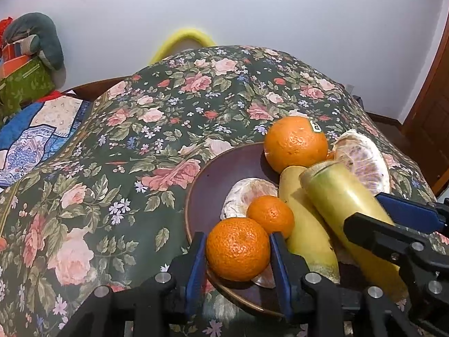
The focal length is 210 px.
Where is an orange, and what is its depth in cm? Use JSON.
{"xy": [238, 244], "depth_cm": 10.2}
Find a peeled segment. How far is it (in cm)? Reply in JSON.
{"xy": [354, 149], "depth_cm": 16.4}
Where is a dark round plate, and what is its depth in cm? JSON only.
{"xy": [242, 162], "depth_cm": 21.4}
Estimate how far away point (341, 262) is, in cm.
14.9
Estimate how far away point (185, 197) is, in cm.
17.6
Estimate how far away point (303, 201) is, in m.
0.156
